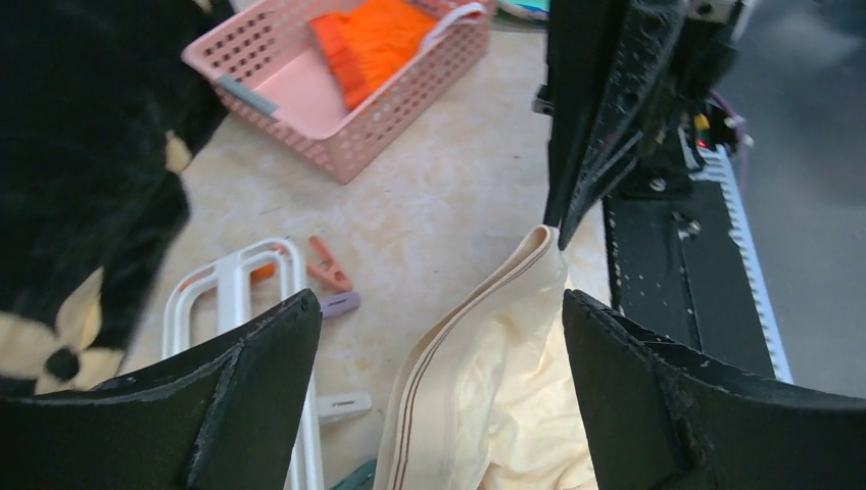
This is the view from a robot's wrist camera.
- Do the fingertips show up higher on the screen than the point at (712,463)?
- Yep.
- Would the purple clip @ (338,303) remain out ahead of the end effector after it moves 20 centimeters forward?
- nope
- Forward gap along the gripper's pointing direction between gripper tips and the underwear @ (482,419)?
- 1.4 centimeters in the pointing direction.
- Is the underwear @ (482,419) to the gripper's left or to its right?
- Right!
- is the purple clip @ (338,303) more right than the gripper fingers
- nope
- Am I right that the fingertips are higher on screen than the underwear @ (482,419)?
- Yep.
